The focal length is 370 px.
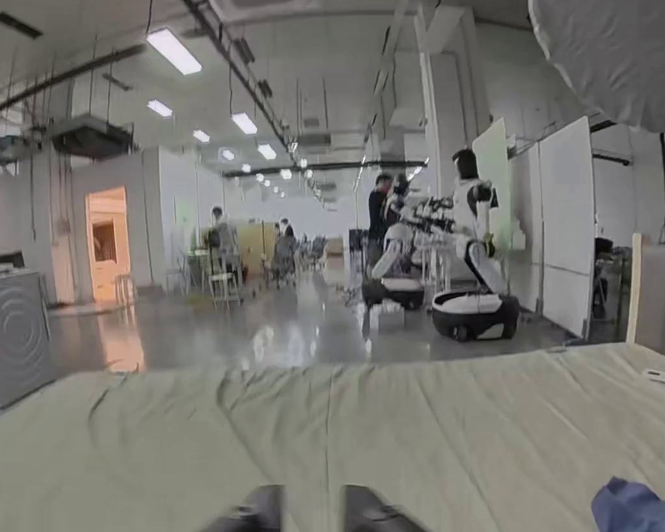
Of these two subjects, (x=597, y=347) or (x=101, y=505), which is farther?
(x=597, y=347)

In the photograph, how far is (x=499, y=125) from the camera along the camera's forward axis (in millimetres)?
3707

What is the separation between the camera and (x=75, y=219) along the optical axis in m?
6.429

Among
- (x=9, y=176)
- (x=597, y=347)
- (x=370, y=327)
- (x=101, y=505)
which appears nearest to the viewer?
(x=101, y=505)

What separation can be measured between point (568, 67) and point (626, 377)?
1.050 m

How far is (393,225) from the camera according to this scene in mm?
4019

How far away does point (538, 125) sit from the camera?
614.4 centimetres

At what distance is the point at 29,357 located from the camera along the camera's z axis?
74.68 inches

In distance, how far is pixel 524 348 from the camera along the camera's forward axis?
2.542 metres

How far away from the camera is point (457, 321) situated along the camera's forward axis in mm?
2812

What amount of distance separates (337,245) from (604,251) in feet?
15.611

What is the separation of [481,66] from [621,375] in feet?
21.806

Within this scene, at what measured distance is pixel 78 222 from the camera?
6428 mm

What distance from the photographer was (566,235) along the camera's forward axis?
2807 millimetres

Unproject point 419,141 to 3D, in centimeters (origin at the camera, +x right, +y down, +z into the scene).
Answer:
(182.2, -265.1, 740.2)

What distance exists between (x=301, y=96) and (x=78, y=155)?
4.746 m

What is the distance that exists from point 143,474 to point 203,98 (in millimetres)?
7910

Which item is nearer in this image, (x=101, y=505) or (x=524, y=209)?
(x=101, y=505)

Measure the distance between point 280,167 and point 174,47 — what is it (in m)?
3.906

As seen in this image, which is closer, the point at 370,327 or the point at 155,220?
the point at 370,327

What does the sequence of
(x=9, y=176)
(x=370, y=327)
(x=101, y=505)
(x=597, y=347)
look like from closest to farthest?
(x=101, y=505) → (x=597, y=347) → (x=370, y=327) → (x=9, y=176)

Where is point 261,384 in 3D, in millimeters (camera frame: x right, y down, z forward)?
(-181, 300, 888)

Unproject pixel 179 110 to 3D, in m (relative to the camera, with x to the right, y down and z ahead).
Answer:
(-3.198, -3.476, 7.141)
